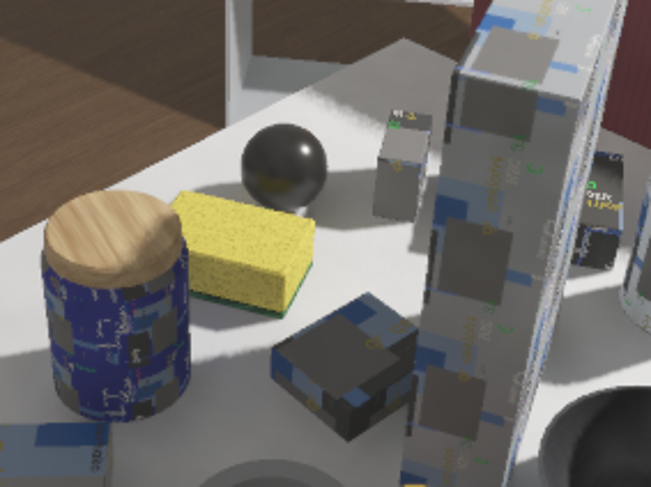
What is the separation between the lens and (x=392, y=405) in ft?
2.40

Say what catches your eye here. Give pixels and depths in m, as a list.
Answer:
- sponge (244, 253): 0.791 m
- box (350, 366): 0.728 m
- ball (284, 166): 0.854 m

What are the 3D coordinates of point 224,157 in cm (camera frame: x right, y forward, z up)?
(-8.2, 95.3, 7.0)

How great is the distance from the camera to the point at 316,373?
28.43 inches

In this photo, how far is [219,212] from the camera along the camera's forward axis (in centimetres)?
82.6

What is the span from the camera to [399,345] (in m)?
0.74

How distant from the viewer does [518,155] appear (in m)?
0.50

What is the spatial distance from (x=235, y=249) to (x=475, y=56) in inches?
12.98

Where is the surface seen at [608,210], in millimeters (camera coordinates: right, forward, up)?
(207, 855, 24)

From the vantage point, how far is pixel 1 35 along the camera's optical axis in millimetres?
2473

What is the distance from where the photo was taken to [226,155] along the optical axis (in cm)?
95.6

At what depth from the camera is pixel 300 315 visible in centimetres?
80.6
